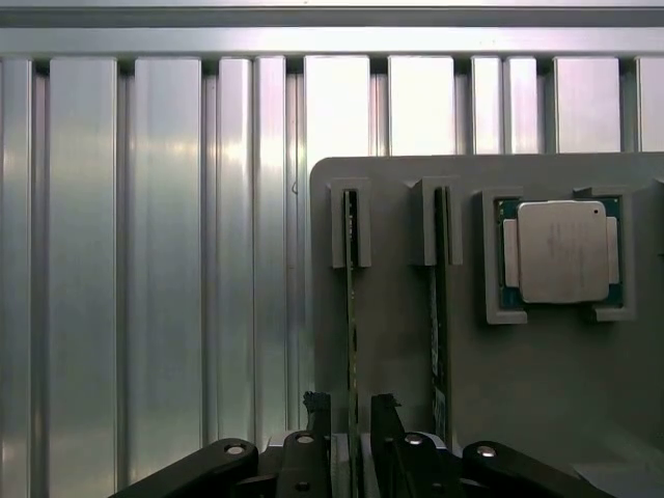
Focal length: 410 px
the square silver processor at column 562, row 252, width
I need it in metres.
0.038 m
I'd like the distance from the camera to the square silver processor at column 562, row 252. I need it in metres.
0.170 m
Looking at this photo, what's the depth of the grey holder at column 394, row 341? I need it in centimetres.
18.2 cm
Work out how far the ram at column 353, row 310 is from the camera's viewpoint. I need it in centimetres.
16.7 cm
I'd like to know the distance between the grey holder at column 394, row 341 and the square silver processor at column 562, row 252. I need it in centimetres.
8.0 cm
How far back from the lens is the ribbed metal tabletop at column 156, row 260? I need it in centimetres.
18.8 cm
